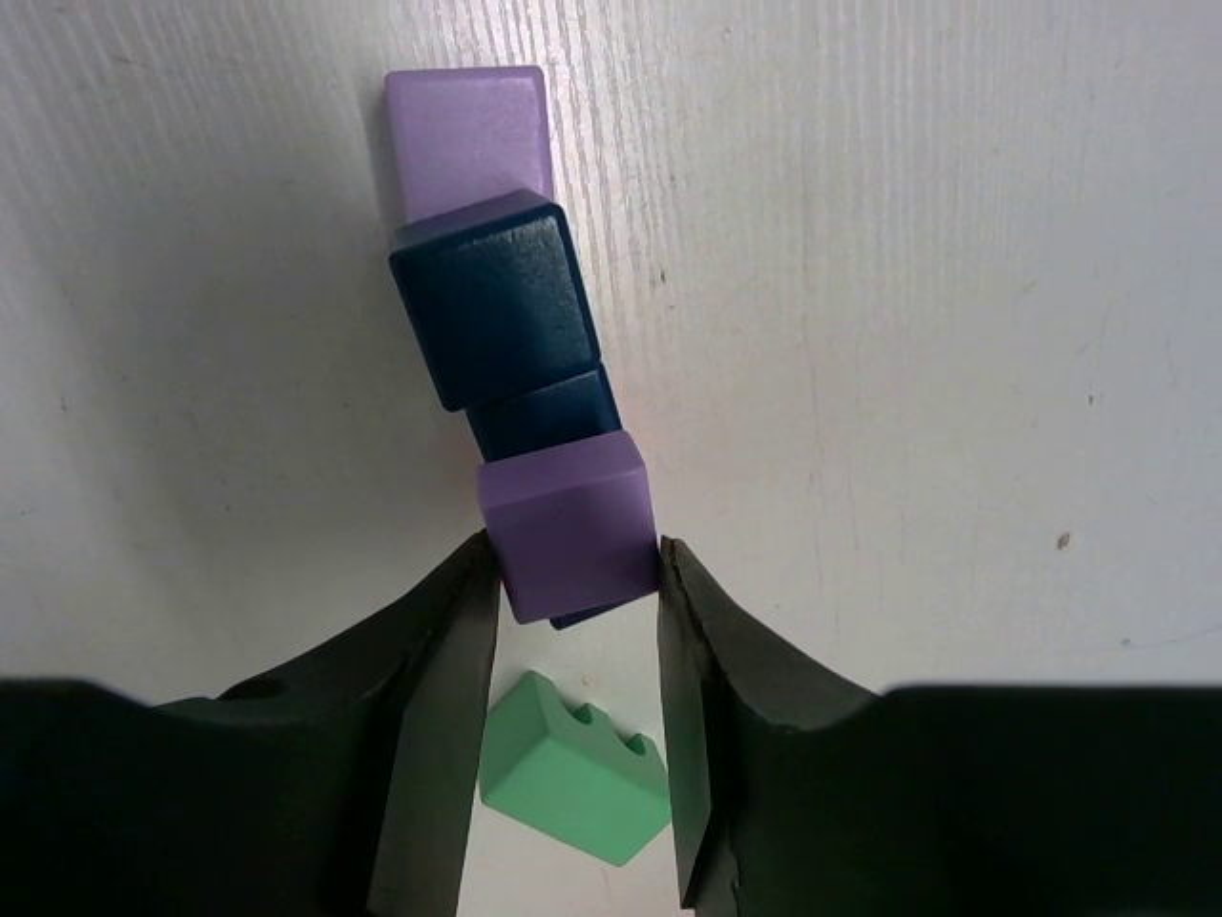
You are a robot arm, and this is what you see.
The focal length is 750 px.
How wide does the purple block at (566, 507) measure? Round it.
3 centimetres.

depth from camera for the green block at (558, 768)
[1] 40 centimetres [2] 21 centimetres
[2] 21 centimetres

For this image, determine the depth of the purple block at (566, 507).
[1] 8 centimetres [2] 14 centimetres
[2] 14 centimetres

